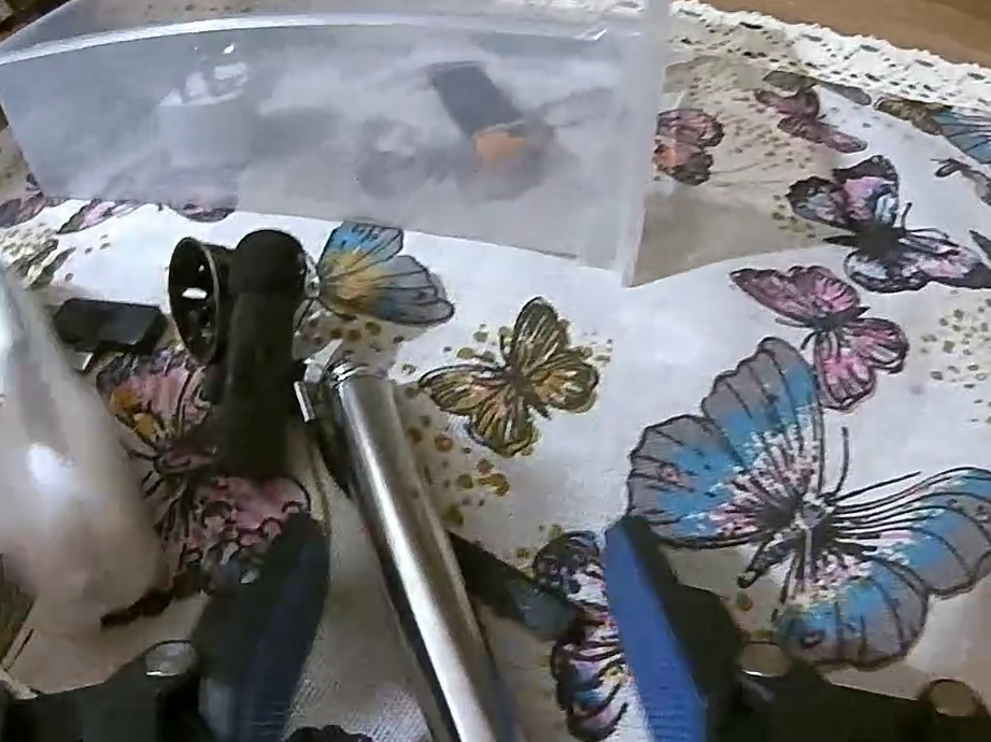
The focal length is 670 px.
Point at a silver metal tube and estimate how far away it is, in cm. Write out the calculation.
Position in the image: (432, 584)
Edges: (387, 593), (459, 565)
Size in pixels = √((459 - 387)² + (593 - 565)²) = 77 px
True size ≈ 1.4 cm
Distance from the camera = focal length · true size / size in pixels = 670 · 1.4 / 77 = 12.2 cm
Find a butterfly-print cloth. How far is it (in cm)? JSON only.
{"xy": [857, 433], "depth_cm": 14.4}
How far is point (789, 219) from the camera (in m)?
0.201
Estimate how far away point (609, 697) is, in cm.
11.1
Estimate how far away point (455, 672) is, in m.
0.104
